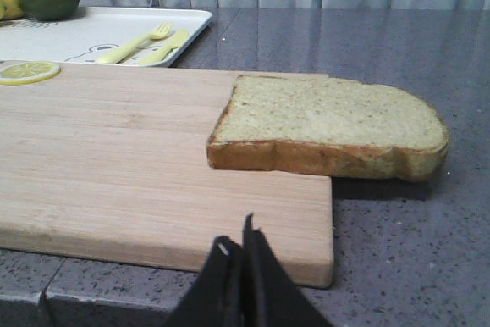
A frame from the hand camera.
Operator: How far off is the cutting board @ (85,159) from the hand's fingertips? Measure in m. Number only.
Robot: 0.181
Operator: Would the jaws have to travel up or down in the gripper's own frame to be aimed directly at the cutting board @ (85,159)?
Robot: down
